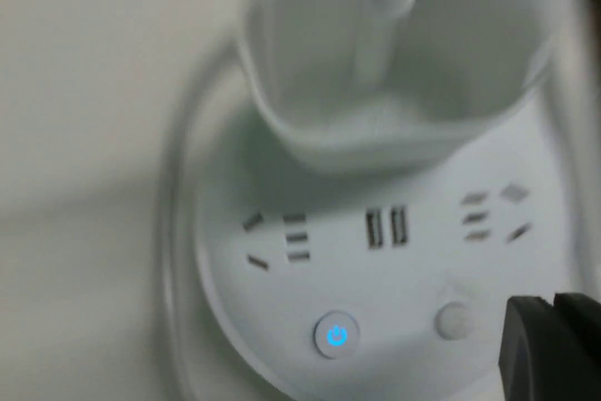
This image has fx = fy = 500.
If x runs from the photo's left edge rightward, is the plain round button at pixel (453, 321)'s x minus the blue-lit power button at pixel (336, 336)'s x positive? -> yes
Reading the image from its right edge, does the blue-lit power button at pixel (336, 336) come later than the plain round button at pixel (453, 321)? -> yes
